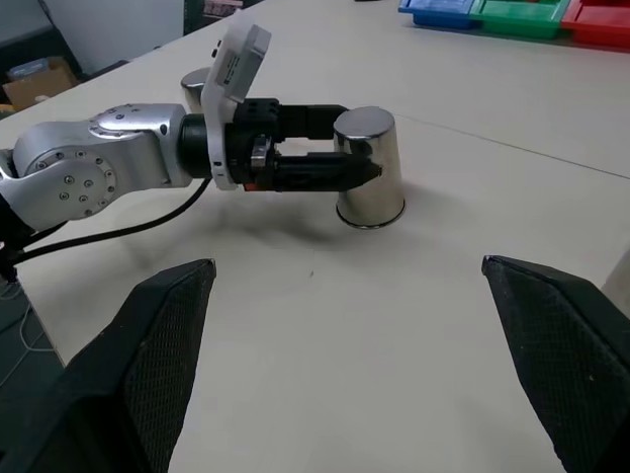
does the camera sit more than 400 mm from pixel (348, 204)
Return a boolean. False
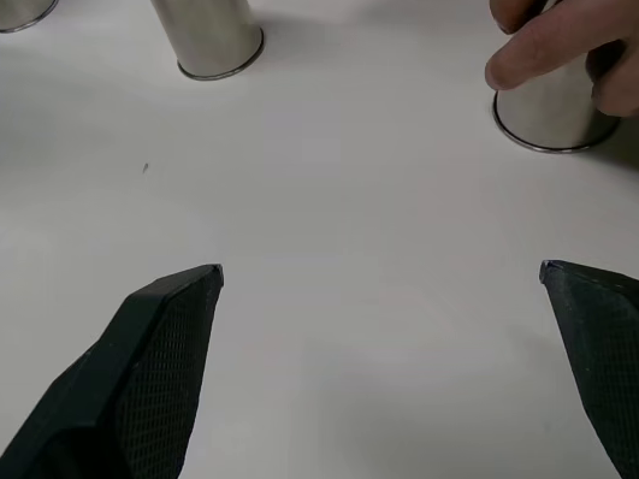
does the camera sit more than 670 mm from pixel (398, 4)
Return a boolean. False
